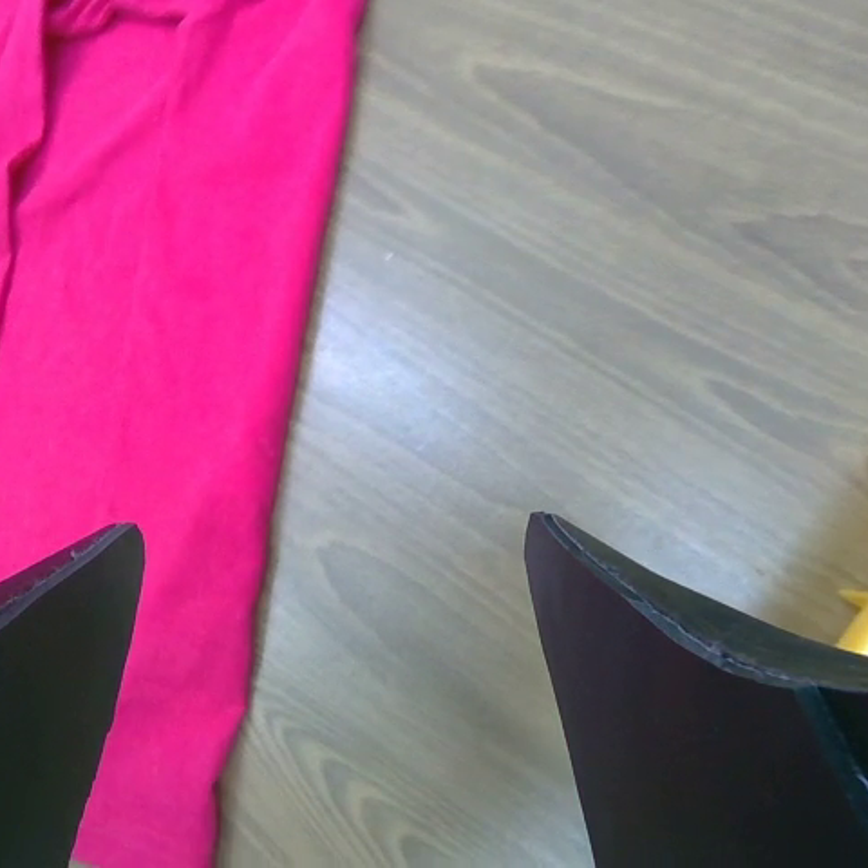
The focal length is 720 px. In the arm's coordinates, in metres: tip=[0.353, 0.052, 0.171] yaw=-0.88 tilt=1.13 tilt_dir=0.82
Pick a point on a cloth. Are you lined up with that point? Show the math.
Cloth: pixel (96, 245)
Spot straight below the gripper: (446, 568)
Offset right in the picture ≈ -0.167 m
Offset up in the picture ≈ 0.163 m
Picture right, in the arm's axes = (cos(yaw), sin(yaw)) = (cos(-0.88), sin(-0.88)) = (0.637, -0.771)
Picture up, in the arm's axes = (-sin(yaw), cos(yaw)) = (0.771, 0.637)
Move = offset right * picture right + offset up * picture up = -0.167 * (0.637, -0.771) + 0.163 * (0.771, 0.637) = (0.019, 0.233) m
Target = tip + move = (0.353, 0.052) + (0.019, 0.233) = (0.372, 0.285) m
Length of the move = sqrt(0.019^2 + 0.233^2) = 0.234 m
Lined up (within 0.02 m)? 0.234 >= 0.02, so no
